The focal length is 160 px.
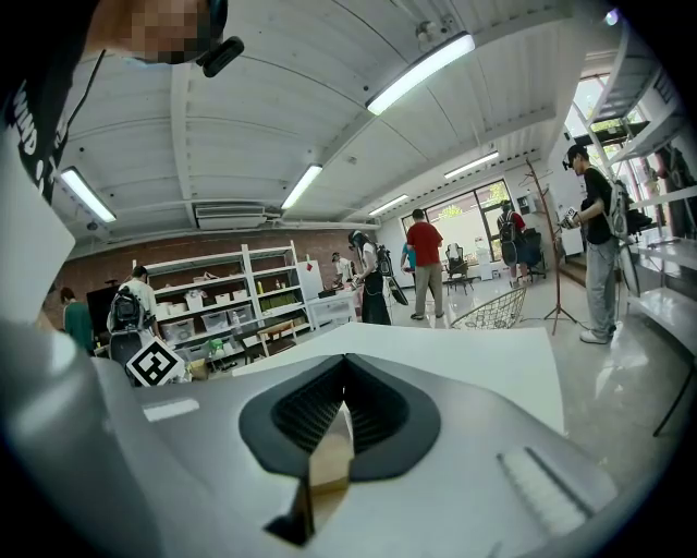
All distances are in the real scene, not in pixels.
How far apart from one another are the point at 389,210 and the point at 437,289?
3469 mm

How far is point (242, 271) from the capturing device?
118.22 inches

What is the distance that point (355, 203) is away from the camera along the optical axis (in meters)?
4.11

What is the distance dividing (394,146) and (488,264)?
337.9 cm

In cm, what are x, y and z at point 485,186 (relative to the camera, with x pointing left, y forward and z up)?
(-358.7, 318.3, 226.7)

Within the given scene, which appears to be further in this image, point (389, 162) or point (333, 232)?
point (333, 232)

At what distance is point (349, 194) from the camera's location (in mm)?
3552

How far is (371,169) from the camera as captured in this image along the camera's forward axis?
9.064ft

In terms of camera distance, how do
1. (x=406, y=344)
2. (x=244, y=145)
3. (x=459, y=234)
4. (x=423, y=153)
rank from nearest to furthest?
(x=406, y=344) → (x=244, y=145) → (x=423, y=153) → (x=459, y=234)

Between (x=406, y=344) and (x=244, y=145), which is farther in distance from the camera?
(x=244, y=145)

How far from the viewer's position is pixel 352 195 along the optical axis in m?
3.64

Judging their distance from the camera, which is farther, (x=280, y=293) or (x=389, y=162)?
(x=280, y=293)

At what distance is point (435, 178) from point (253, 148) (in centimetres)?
381.4

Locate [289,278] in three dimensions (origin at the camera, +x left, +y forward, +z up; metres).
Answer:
(1.258, 3.574, -0.074)

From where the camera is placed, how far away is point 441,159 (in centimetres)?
250.0

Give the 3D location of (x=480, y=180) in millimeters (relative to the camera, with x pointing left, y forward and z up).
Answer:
(-3484, 3191, 2441)

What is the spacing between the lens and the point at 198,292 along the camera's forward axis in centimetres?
215.8

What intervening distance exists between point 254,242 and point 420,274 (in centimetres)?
336.3

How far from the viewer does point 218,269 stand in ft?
8.96

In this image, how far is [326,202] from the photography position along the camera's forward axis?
144.70 inches

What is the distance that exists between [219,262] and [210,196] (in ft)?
3.86

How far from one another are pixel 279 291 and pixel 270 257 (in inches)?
36.55

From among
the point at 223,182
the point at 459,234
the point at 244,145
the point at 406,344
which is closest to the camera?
the point at 406,344
